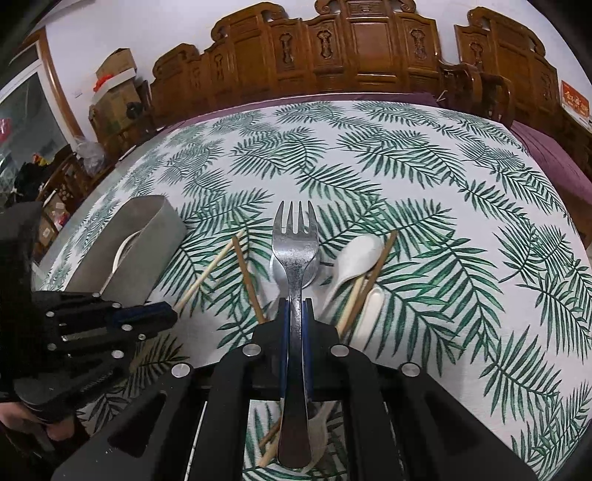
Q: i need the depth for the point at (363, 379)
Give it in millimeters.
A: 63 mm
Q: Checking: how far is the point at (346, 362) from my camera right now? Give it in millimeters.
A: 73 mm
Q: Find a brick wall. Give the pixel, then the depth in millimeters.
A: I can't find the brick wall in this picture.
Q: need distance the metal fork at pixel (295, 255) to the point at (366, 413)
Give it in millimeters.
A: 101 mm
